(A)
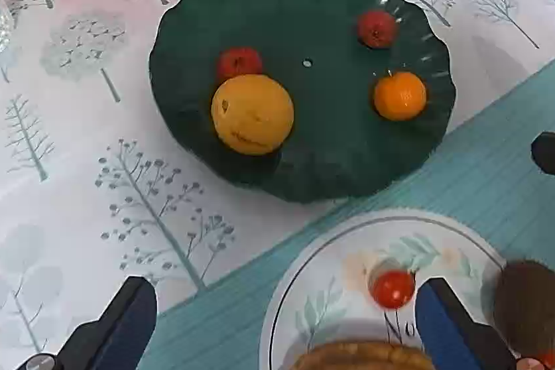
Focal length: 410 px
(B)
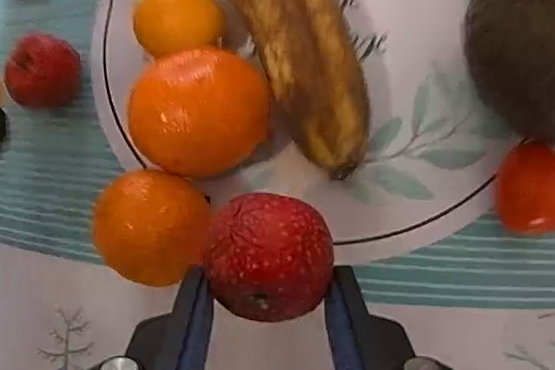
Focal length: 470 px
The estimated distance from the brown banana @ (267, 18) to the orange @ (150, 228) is 77mm.
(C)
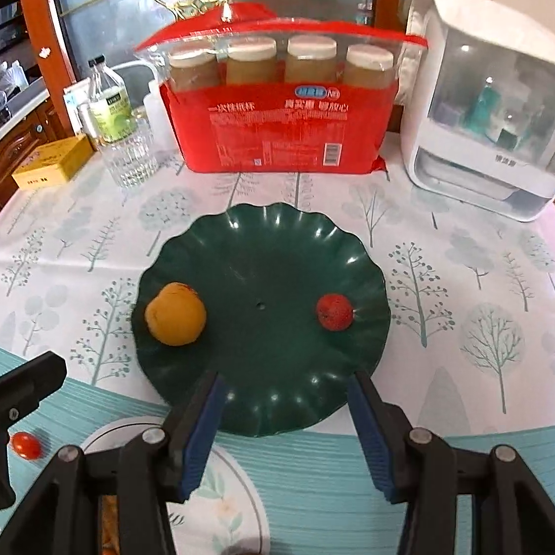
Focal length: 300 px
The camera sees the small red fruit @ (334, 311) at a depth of 257mm.
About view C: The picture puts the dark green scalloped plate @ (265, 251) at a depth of 318mm.
